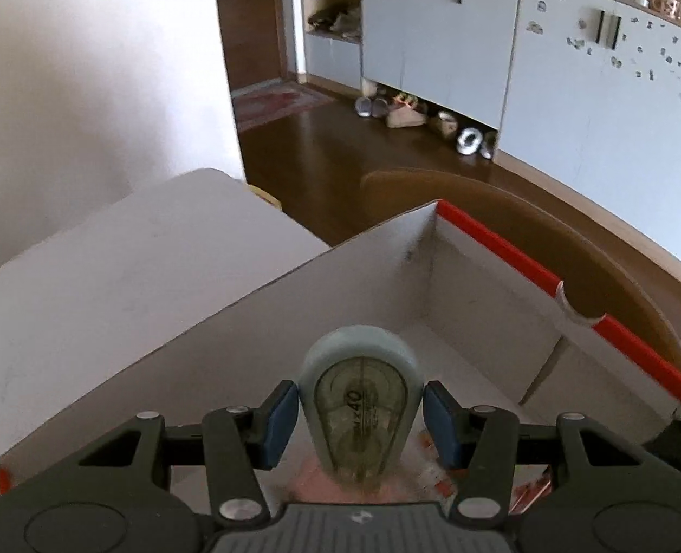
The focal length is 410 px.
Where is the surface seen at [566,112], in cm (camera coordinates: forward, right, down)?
(140.0, 92.9, -69.5)

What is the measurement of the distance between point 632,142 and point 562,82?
37.8cm

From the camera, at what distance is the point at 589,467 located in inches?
2.49

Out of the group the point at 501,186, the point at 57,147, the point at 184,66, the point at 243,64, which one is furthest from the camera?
the point at 243,64

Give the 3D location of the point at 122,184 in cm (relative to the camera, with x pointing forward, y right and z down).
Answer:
(102.9, -63.1, -26.8)

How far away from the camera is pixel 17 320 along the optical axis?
31.0 cm

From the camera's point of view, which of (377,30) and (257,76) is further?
(257,76)

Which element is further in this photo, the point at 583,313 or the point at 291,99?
the point at 291,99

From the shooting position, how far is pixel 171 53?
2.964 ft

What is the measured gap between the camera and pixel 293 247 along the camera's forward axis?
0.362 m

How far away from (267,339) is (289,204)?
5.133ft

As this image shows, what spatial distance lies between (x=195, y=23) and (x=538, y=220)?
1.024 meters

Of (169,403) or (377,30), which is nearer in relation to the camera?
(169,403)

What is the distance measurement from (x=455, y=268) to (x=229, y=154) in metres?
1.135

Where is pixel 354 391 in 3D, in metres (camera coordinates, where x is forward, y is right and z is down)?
(0.138, 0.005, 0.040)

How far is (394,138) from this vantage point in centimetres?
209.8

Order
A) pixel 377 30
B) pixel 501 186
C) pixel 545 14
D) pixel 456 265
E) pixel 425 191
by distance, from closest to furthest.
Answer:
pixel 456 265
pixel 425 191
pixel 545 14
pixel 501 186
pixel 377 30

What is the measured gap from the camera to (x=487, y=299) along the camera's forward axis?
0.227 m

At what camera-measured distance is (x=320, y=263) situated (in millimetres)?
193

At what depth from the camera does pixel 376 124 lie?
223.3cm

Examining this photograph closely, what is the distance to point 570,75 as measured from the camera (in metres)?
1.289

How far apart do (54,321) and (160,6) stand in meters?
0.906

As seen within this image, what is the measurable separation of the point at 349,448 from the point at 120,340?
24.0 centimetres
